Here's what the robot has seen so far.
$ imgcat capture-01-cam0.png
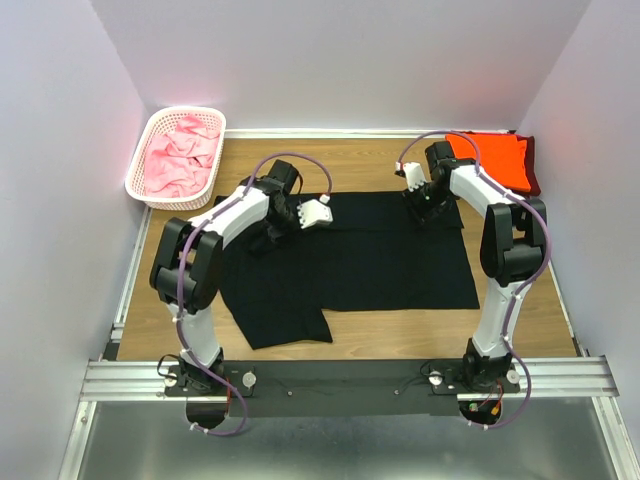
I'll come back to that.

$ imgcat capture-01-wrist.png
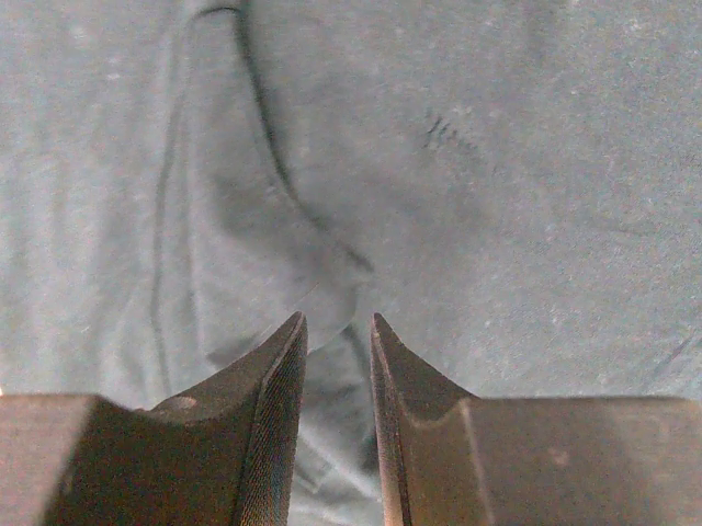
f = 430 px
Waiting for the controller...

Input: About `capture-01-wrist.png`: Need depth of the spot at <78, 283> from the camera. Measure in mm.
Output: 194 mm
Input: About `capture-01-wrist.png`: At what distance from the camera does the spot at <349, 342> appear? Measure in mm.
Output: 200 mm
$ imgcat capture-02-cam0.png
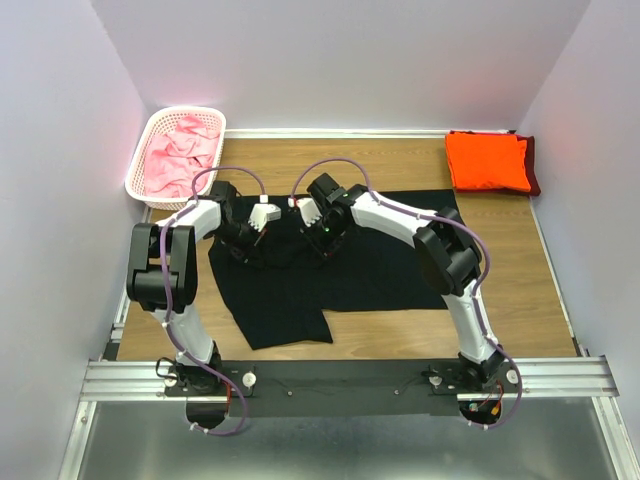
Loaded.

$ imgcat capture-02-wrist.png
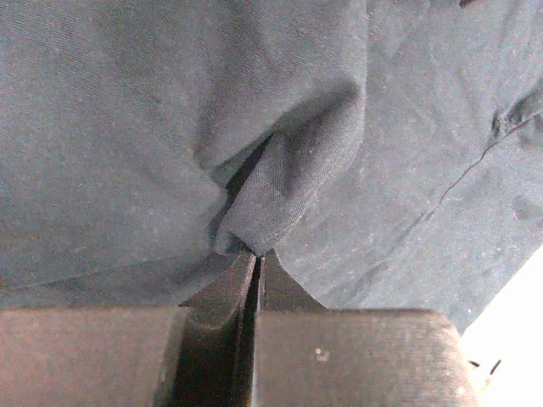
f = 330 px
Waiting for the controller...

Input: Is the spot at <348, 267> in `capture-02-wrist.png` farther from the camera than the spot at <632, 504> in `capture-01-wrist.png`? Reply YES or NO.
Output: YES
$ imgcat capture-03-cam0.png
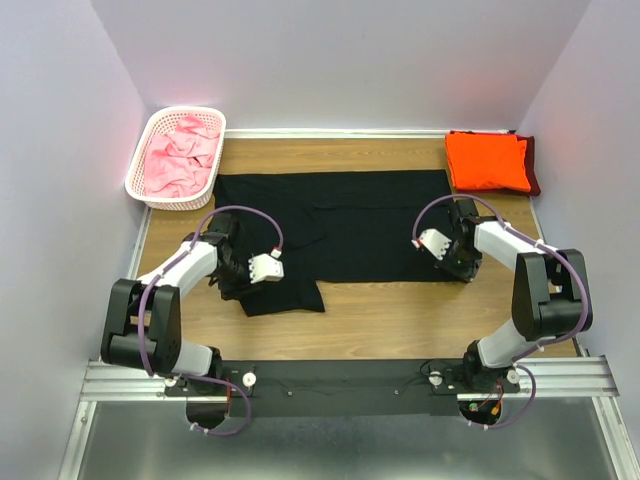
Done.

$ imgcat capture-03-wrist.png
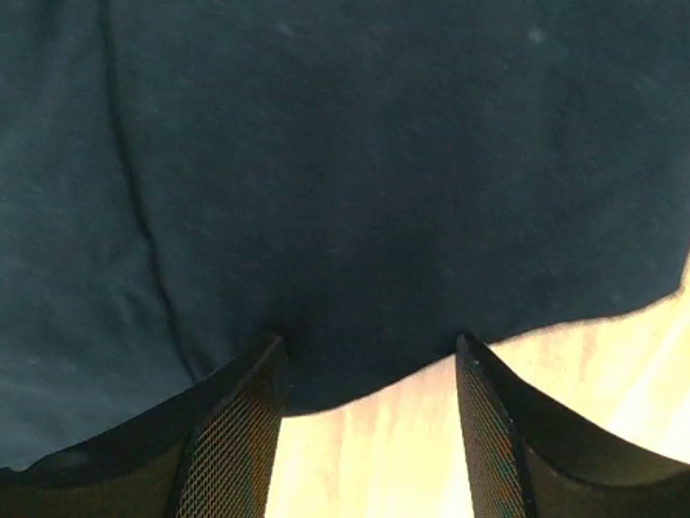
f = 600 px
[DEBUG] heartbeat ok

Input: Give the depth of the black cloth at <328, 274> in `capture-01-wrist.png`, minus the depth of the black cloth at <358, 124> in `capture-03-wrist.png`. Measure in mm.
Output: 62 mm
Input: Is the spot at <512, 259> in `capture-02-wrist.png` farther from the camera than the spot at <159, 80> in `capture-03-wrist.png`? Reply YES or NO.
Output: YES
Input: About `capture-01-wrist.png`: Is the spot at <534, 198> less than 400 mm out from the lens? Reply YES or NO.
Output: YES
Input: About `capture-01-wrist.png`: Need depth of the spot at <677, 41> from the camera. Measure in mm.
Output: 130 mm
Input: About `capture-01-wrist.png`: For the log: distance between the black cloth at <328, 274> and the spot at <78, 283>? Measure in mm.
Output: 116 mm
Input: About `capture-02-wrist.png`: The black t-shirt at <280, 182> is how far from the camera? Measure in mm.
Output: 122 mm
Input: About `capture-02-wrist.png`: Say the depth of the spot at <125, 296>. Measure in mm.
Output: 139 mm
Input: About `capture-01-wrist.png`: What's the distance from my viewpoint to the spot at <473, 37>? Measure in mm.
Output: 135 mm
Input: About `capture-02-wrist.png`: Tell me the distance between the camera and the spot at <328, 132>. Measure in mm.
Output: 110 mm
